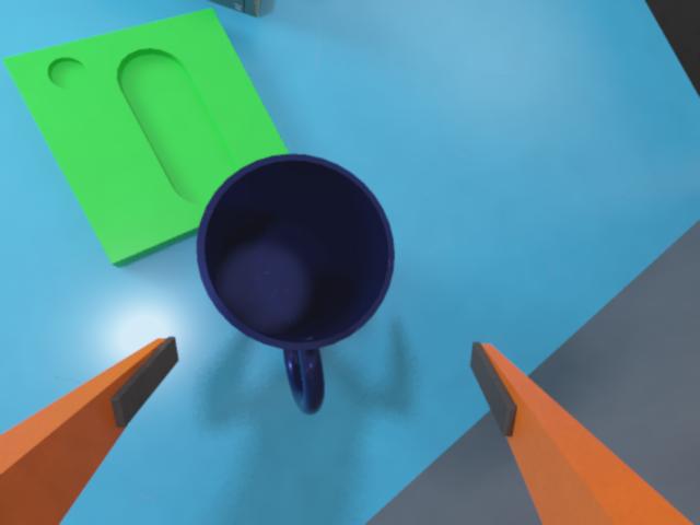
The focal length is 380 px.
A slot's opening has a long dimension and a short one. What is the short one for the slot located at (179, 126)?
1.7 inches

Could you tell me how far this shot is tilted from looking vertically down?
19 degrees

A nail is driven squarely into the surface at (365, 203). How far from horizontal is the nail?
1 degree

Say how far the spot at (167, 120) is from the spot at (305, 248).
4.8 inches

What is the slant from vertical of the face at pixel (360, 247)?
0 degrees

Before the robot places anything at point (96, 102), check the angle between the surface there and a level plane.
0 degrees

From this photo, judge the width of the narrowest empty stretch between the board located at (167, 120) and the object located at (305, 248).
0.2 inches

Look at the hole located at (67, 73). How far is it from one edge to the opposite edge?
0.8 inches

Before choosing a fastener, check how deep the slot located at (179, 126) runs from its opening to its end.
0.2 inches

